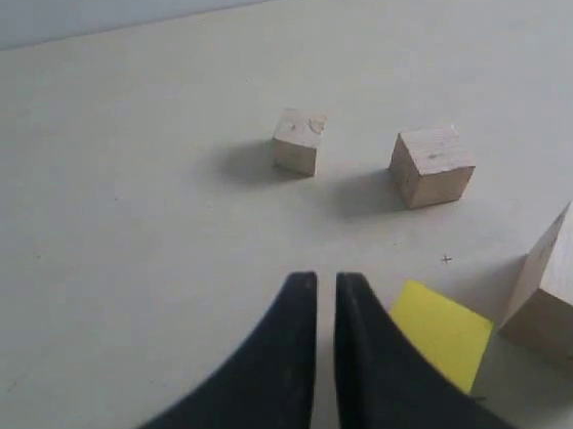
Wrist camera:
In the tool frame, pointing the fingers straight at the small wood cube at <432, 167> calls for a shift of 8.3 centimetres to the right and 6.3 centimetres down.
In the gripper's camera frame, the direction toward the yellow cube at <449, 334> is down.
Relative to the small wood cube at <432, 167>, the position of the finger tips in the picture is lower.
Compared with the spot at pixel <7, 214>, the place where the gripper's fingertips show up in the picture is lower.
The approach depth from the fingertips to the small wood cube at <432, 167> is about 28.1 centimetres.
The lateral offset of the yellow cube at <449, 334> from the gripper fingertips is 7.3 centimetres to the right.
